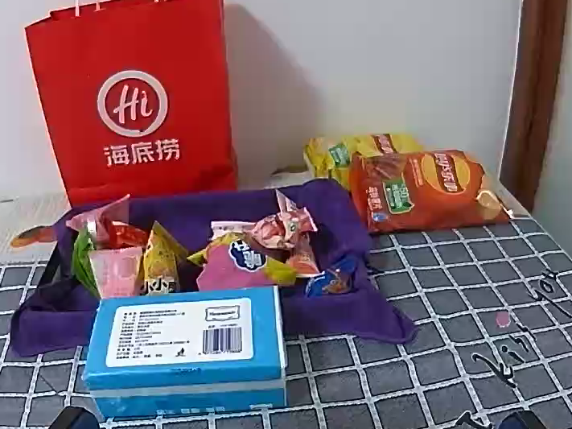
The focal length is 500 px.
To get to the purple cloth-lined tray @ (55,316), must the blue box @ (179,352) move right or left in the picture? Left
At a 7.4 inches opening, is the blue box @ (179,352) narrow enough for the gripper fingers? Yep
